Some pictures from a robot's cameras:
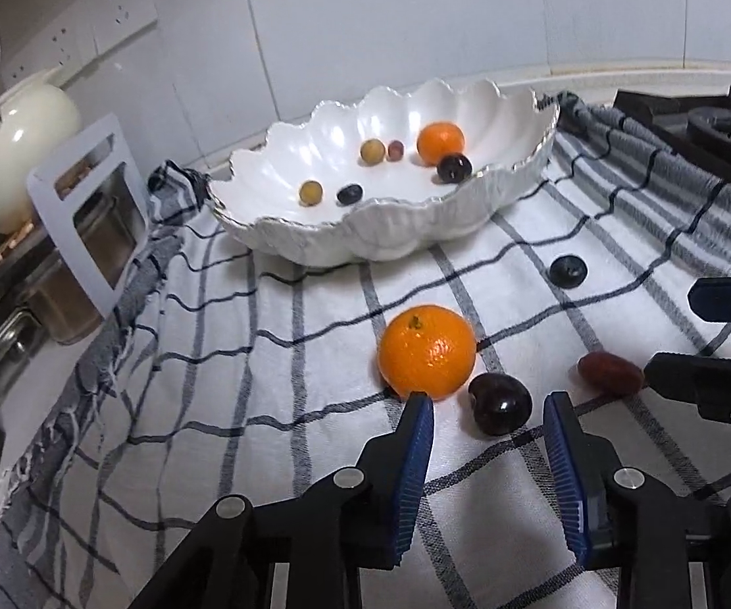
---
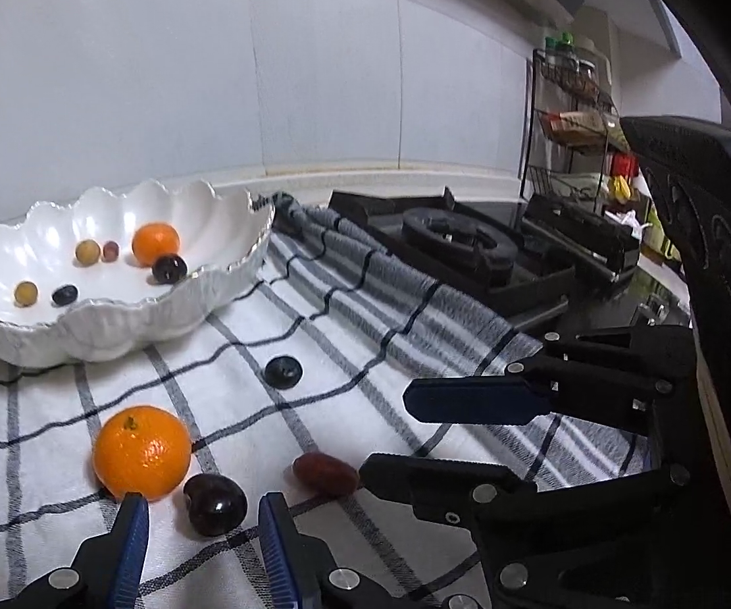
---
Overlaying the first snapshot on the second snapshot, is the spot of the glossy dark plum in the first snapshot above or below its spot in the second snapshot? above
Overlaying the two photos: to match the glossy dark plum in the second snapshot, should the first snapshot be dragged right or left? left
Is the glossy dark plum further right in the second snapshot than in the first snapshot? no
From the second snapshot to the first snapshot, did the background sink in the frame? no
